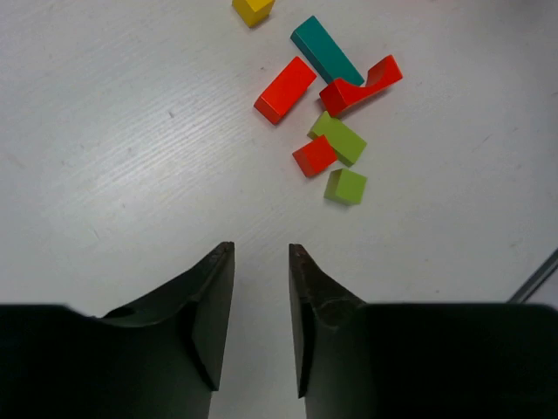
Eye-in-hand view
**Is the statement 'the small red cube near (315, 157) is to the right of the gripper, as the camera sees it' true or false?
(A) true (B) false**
A

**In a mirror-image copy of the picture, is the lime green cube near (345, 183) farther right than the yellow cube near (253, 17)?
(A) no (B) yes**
A

